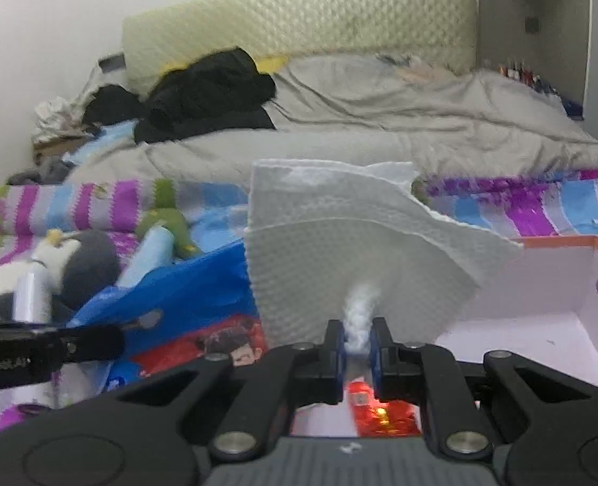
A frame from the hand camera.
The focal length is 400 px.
Comparing point (582, 366) with point (580, 52), the object at greater depth is point (580, 52).
From the viewpoint of this photo, point (282, 33) is 172.7 cm away.
The estimated depth of point (524, 62) from the camera is 171.3 cm.
The range from the camera to point (472, 105) is 99.2 cm.
Between point (589, 220) and point (508, 114), the one more in the foreground is point (589, 220).
